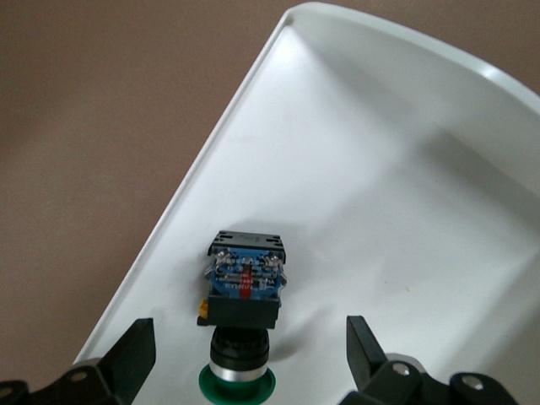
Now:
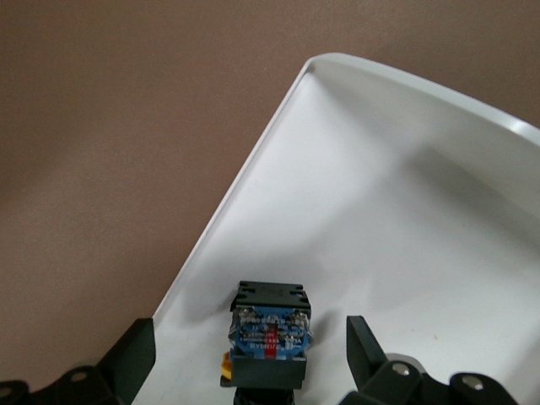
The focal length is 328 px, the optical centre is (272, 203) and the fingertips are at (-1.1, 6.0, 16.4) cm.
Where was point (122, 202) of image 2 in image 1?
[109, 163]
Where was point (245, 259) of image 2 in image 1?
[224, 209]
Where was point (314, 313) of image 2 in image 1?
[288, 259]
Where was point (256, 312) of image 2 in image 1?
[231, 254]
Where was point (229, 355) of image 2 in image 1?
[206, 297]
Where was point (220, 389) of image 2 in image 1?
[197, 327]
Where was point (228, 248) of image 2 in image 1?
[207, 199]
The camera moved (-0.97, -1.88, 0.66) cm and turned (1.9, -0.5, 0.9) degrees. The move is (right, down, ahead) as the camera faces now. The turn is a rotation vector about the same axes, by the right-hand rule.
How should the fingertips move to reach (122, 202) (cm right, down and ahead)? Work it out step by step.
Match in image 1: (109, 163)
Lens distortion: small
With the camera's turn undone = (109, 163) rotated by (-1.9, 0.5, -0.9) degrees = (113, 177)
Disparity in y = 177 - 202 = -25 px
Pixels from centre = 177 - 203 = -26 px
Depth = (focal length × move down - pixels from centre × move ahead) / disparity = (328 × (-1.88) - (-26) × 0.66) / (-25) = (-616.64 - (-17.16)) / (-25) = -599.48 / (-25) = 24.0 cm
Right of the camera = (x - centre x) × depth / focal length = (122 - 272) × 24.0 / 328 = -11.0 cm
Down from the camera = (y - centre y) × depth / focal length = (202 - 203) × 24.0 / 328 = -0.1 cm
Offset = (right, down, depth) - fingertips = (-11.0, -0.1, 24.0) - (-1.1, 6.0, 16.4) = (-9.9, -6.1, 7.6) cm
Between the fingers? no
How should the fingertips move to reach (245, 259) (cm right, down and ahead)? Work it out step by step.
Match in image 1: (224, 209)
Lens distortion: small
With the camera's turn undone = (224, 209) rotated by (-1.9, 0.5, -0.9) degrees = (227, 221)
Disparity in y = 221 - 259 = -38 px
Pixels from centre = 221 - 203 = 18 px
Depth = (focal length × move down - pixels from centre × move ahead) / disparity = (328 × (-1.88) - 18 × 0.66) / (-38) = (-616.64 - 11.88) / (-38) = -628.52 / (-38) = 16.5 cm
Right of the camera = (x - centre x) × depth / focal length = (245 - 272) × 16.5 / 328 = -1.4 cm
Down from the camera = (y - centre y) × depth / focal length = (259 - 203) × 16.5 / 328 = 2.8 cm
Offset = (right, down, depth) - fingertips = (-1.4, 2.8, 16.5) - (-1.1, 6.0, 16.4) = (-0.3, -3.2, 0.1) cm
Between the fingers? no
